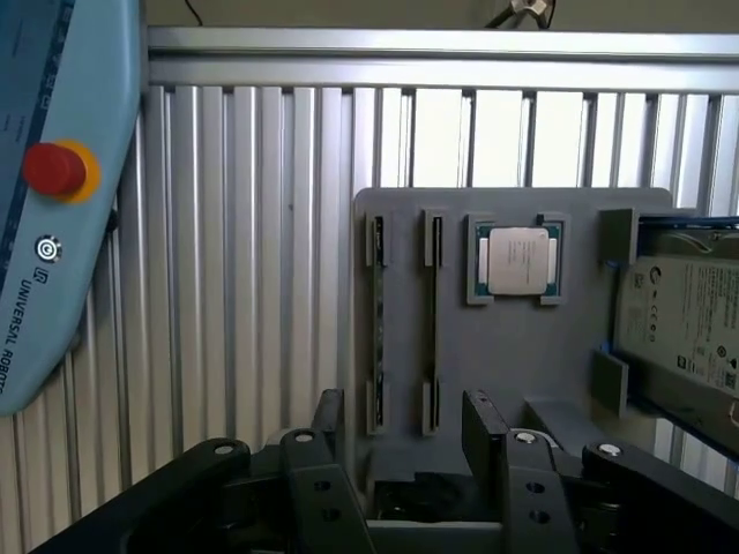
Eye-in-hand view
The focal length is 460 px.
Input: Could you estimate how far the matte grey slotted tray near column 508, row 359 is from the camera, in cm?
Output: That's 30.8 cm.
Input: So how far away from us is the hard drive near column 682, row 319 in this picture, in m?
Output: 0.232 m, roughly.
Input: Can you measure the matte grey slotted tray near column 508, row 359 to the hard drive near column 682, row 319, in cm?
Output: About 10.7 cm apart.
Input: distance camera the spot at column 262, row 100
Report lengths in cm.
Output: Roughly 30.5 cm from the viewpoint.
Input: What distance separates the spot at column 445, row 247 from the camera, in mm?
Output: Depth: 285 mm.
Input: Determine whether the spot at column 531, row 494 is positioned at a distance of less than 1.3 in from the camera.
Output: no
